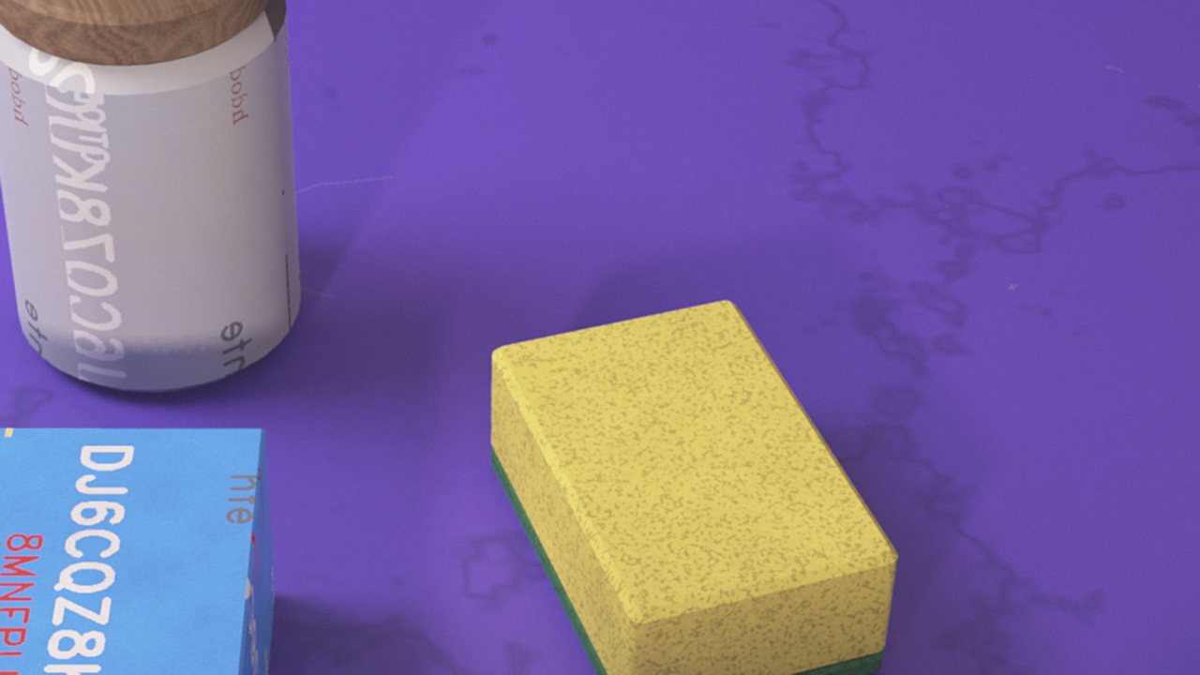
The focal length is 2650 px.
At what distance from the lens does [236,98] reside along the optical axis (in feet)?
2.167

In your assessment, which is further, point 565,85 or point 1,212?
point 565,85

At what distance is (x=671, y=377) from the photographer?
26.12 inches

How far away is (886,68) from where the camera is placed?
84.8 cm

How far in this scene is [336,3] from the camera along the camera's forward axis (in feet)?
2.847

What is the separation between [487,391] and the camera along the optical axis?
2.355 ft

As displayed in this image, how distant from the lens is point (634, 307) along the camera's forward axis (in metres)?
0.748

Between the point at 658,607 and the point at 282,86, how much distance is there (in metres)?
0.177

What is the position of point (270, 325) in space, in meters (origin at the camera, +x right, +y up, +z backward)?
(-0.089, 0.003, -0.714)

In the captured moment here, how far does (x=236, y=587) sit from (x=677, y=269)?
223mm

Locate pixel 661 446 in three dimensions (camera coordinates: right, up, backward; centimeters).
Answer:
(1.5, -2.7, -64.3)

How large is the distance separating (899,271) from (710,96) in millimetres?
102

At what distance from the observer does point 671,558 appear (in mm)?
613

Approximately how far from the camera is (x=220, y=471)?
60.8 centimetres

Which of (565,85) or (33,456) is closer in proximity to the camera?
(33,456)

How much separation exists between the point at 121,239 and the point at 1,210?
0.115m

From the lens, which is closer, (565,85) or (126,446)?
(126,446)
